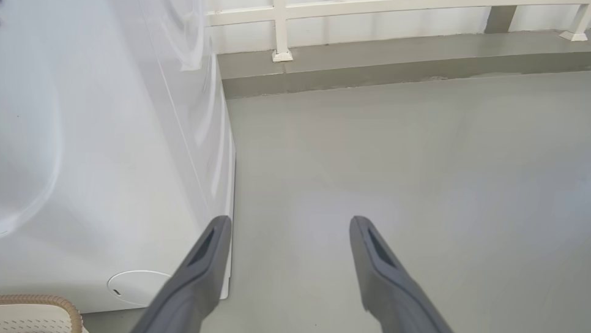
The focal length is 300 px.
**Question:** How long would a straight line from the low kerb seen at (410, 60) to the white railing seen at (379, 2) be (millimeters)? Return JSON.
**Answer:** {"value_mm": 211}

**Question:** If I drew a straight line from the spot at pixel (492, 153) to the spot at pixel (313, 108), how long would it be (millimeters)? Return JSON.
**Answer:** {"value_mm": 494}

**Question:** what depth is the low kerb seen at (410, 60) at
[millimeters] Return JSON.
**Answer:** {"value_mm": 1018}

